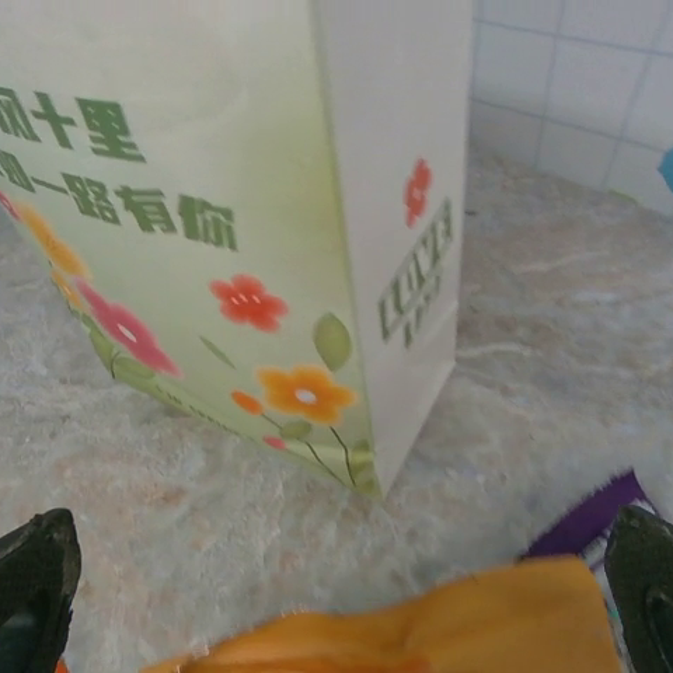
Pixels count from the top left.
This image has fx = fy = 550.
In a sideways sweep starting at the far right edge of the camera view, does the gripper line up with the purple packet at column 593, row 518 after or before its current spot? Before.
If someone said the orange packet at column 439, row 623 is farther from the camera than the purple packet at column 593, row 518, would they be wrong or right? Wrong.
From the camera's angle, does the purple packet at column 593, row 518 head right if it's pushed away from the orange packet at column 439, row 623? Yes.
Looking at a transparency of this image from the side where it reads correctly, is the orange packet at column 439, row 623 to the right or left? Right.
